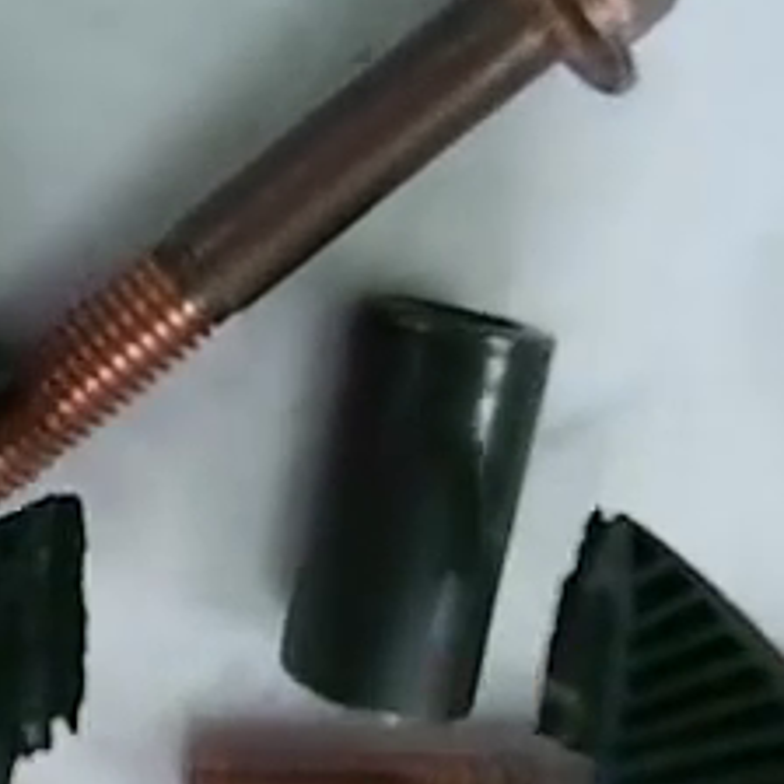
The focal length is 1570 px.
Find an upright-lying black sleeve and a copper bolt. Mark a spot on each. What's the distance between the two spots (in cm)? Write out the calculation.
Upright-lying black sleeve: pixel (425, 502), depth ≈ 12.7 cm
Copper bolt: pixel (306, 197), depth ≈ 12.8 cm
Offset across the image ≈ 2.6 cm
Depth offset = 12.8 − 12.7 = 0.1 cm
Distance = √(offset across the image² + depth offset²) = √(2.6² + 0.1²) = 2.6 cm
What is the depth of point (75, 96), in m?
0.132
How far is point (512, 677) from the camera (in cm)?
14.5
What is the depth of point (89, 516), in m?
0.138
